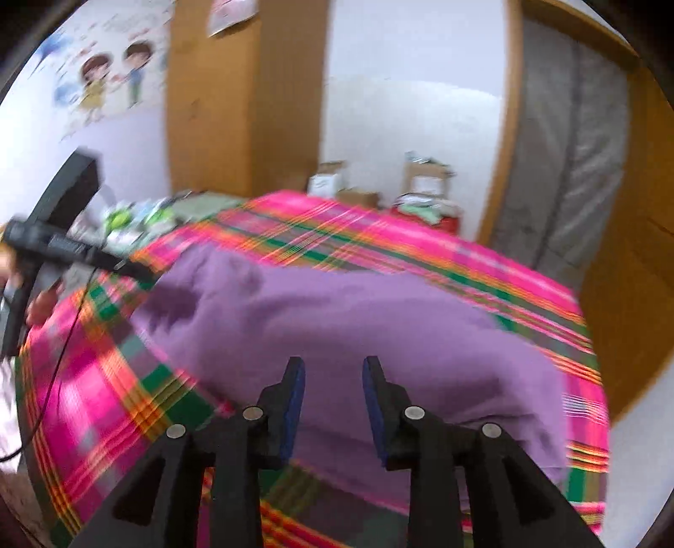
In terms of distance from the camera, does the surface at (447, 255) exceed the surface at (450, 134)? No
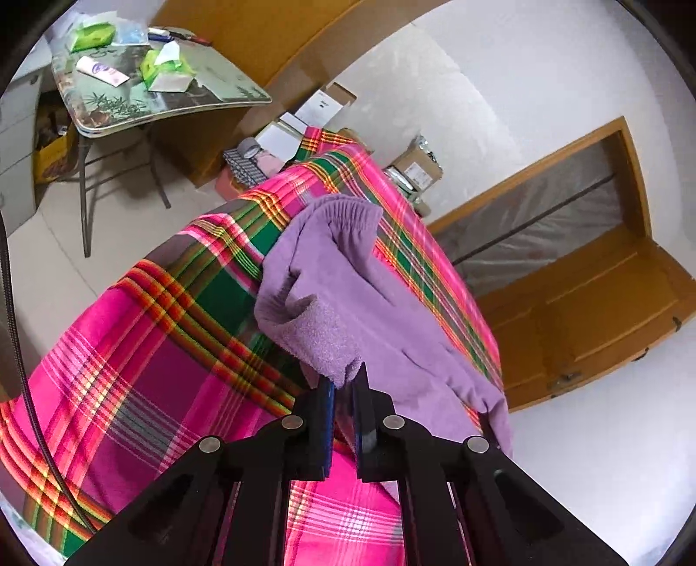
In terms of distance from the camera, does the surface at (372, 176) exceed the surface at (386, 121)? No
